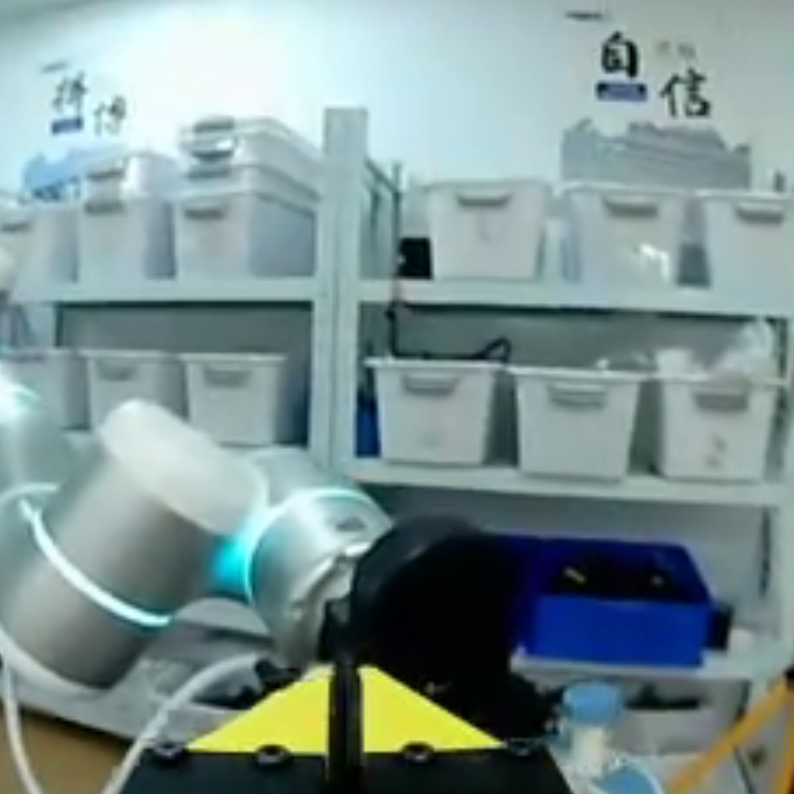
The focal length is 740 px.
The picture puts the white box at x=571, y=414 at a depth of 151 cm.
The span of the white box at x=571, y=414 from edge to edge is 24 cm.
